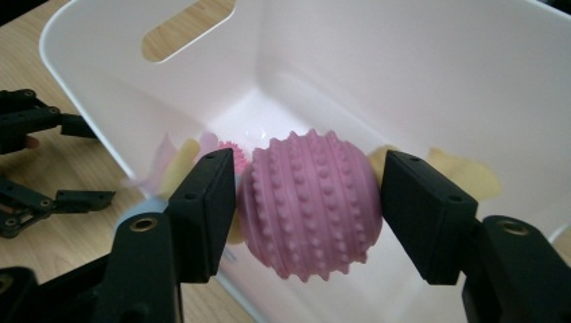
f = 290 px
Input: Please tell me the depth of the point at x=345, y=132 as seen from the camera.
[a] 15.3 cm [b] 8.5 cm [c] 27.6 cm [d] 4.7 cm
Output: [c]
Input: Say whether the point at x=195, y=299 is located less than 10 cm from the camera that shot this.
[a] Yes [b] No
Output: [b]
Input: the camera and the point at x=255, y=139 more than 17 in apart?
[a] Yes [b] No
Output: [b]
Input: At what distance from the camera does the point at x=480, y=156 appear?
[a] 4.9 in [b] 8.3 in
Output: [b]
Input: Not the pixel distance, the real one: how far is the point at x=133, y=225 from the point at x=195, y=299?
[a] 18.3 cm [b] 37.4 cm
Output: [a]
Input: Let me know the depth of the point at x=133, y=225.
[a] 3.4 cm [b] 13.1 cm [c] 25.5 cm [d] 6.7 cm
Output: [d]
